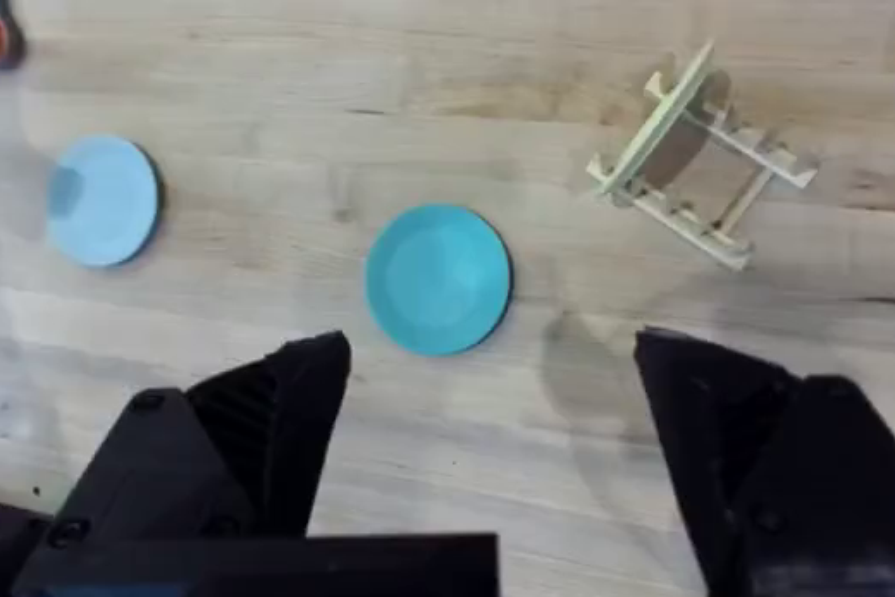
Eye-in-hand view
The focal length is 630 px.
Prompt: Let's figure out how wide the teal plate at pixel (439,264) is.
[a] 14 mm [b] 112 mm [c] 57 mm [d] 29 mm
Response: b

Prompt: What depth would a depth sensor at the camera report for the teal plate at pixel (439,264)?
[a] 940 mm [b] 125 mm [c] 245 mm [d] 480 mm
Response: d

